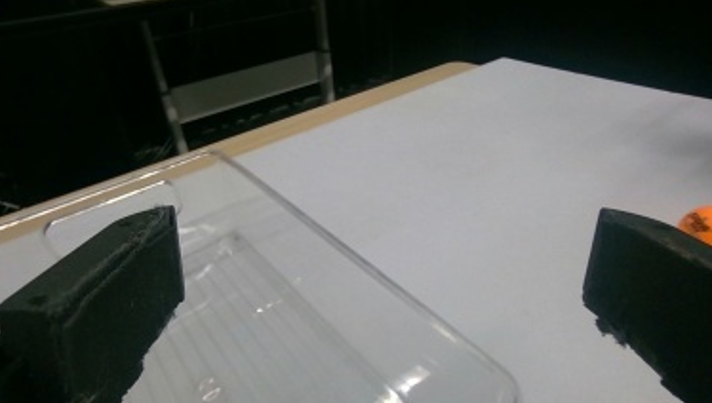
From this vantage point, how far off is the bench at pixel (474,156) (metres)?

0.432 m from the camera.

Q: distance between the tray at pixel (257,316) and the point at (554,259) (metres)?

roughly 0.215 m

What's the distance to the point at (387,46) from the camera position (metres)?

Its depth is about 1.784 m.

How far does the point at (82,92) lie from the point of view of this shot (metres)?

It's about 1.219 m away.

Looking at this photo, what's the depth of the tray at pixel (257,316) (metres)?

The camera is 0.273 m from the tray at pixel (257,316).

Of the point at (280,97) and the point at (71,223), which has the smaller depth?

The point at (71,223) is nearer the lens.

How far from the camera would you say the point at (147,27) is (metres)?

The camera is 1.421 m from the point at (147,27).

